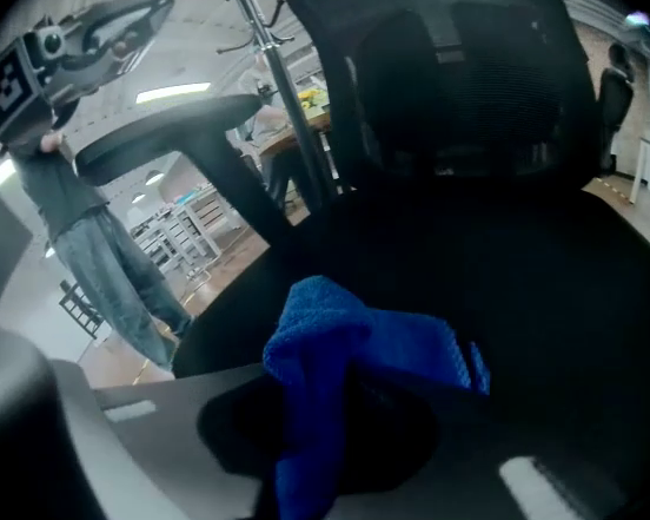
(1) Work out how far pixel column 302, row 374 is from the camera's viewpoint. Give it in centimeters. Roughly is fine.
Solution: 7
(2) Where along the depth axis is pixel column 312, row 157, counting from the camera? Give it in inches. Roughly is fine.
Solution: 19
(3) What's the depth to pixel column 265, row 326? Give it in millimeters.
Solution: 163
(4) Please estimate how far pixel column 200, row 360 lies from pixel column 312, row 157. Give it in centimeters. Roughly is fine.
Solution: 54
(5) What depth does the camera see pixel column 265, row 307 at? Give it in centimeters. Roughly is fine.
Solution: 18
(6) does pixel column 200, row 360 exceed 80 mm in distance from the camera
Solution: Yes
